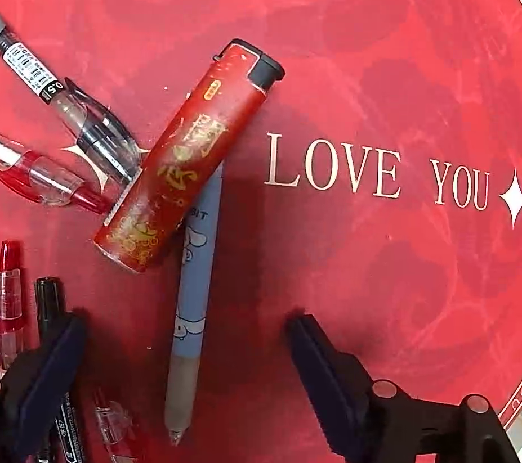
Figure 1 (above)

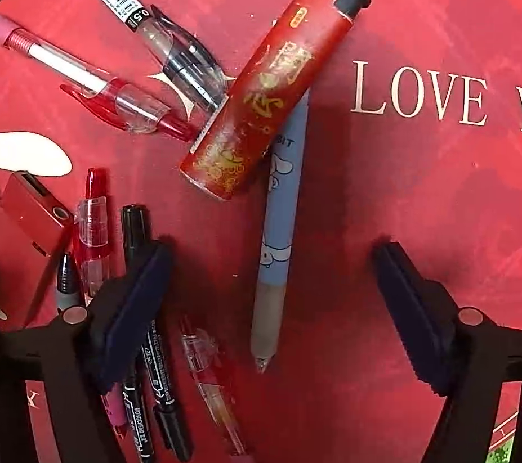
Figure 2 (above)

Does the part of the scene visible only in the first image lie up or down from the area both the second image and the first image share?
up
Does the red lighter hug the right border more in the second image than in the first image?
yes
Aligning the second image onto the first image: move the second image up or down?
down
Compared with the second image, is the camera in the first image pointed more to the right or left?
right
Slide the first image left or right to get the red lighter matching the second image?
right
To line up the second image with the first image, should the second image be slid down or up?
down
